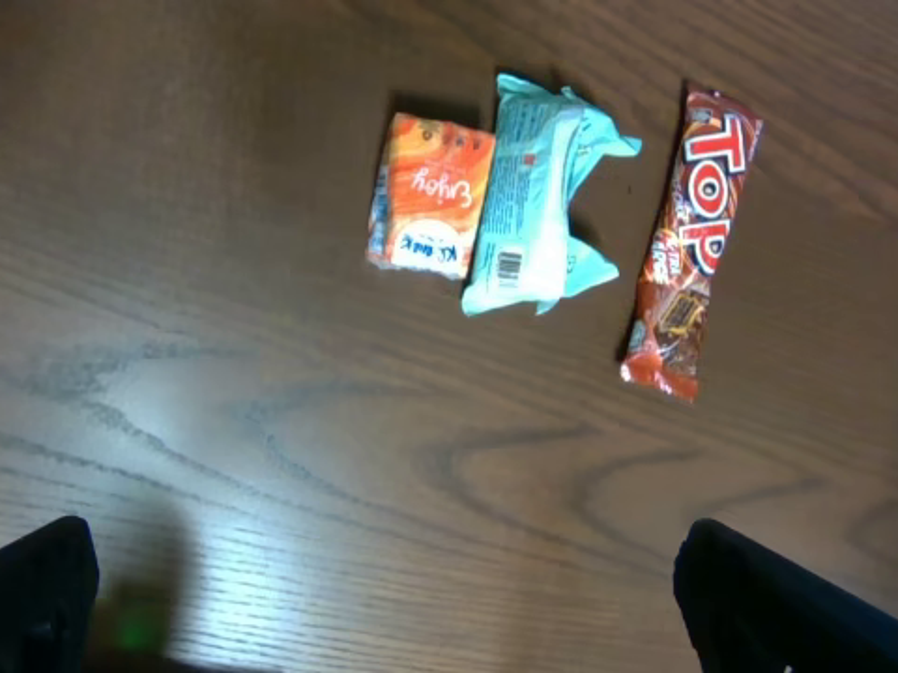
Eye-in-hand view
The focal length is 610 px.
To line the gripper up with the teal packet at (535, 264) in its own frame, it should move 8 cm right and 3 cm down.
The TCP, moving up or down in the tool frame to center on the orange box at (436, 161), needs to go 2 cm up.
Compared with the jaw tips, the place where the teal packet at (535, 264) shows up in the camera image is higher.
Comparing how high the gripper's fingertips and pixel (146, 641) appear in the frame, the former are higher.
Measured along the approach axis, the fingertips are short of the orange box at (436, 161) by 23 cm.
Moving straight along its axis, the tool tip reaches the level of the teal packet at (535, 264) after 23 cm.
